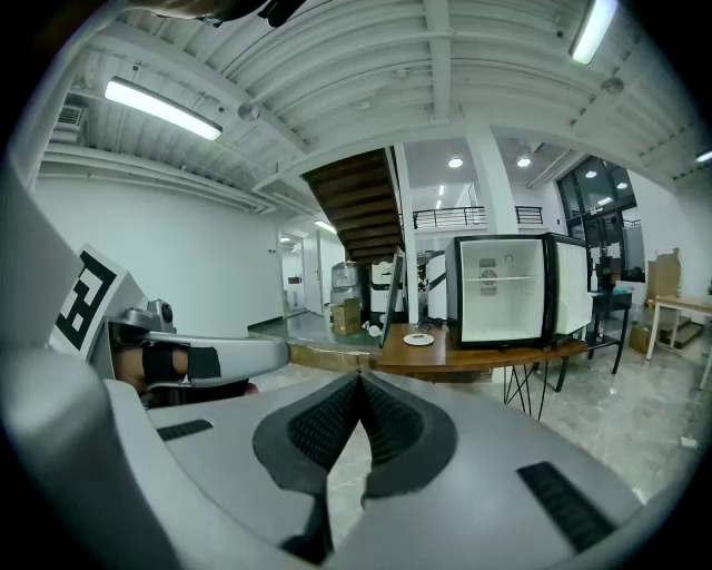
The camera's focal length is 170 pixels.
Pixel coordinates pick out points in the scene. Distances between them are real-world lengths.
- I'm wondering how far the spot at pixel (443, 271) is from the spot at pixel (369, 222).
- The direct distance between the spot at pixel (369, 222) and the spot at pixel (443, 271) works out to 314 cm.
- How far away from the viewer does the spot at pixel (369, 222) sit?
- From where the picture was taken, the spot at pixel (369, 222) is about 505 cm away.
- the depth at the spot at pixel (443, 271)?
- The z-distance from the camera to the spot at pixel (443, 271) is 270 cm.
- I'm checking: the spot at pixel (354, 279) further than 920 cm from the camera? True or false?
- False.
